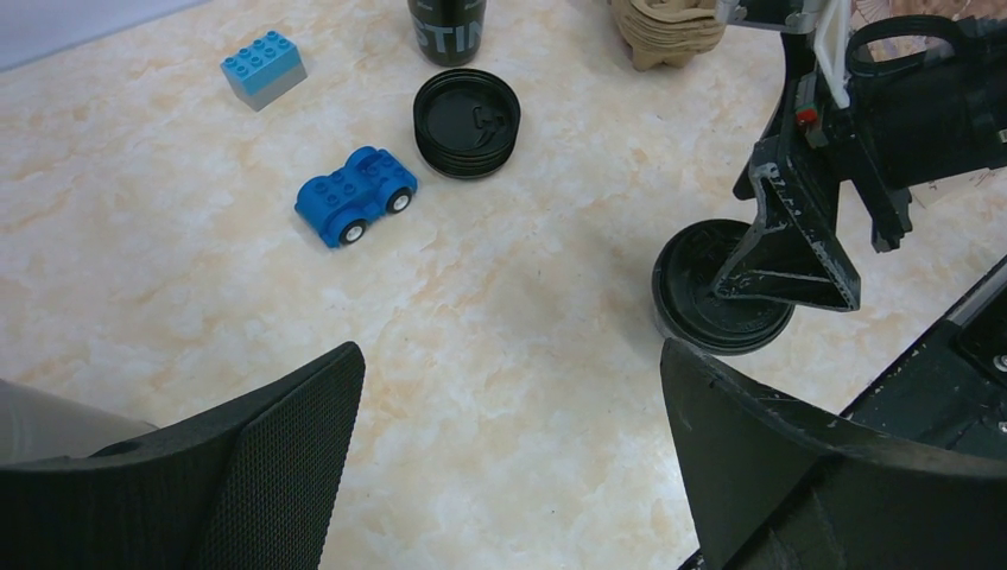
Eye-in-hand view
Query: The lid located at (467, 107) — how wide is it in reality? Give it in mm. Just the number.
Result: 89
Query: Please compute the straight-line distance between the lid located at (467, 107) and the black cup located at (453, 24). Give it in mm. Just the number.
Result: 90
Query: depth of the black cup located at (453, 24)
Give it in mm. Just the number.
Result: 479
